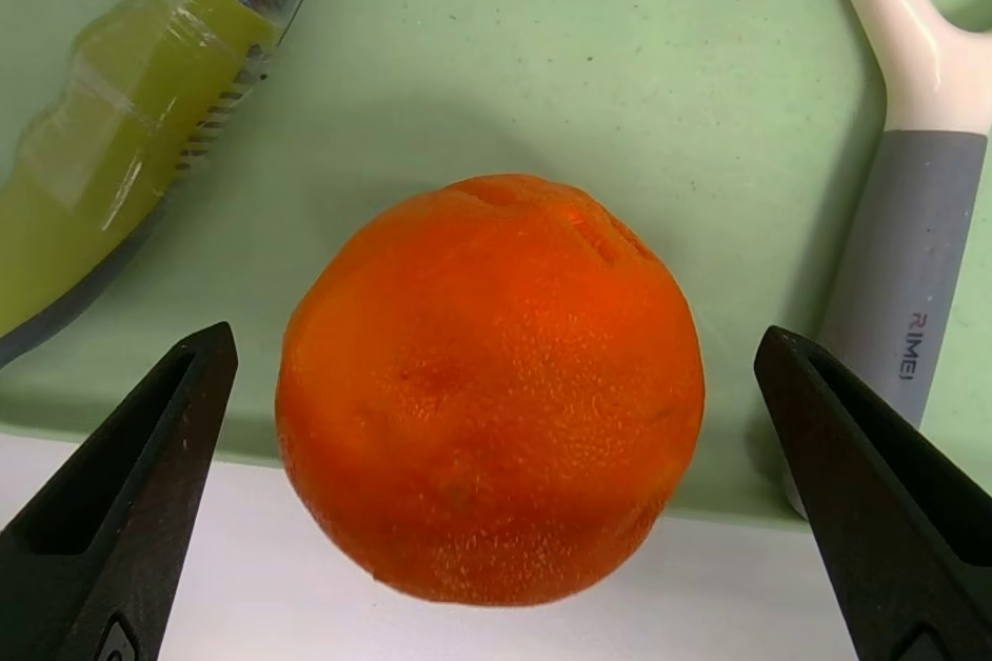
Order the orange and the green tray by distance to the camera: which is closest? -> the orange
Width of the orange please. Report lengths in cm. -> 6.3 centimetres
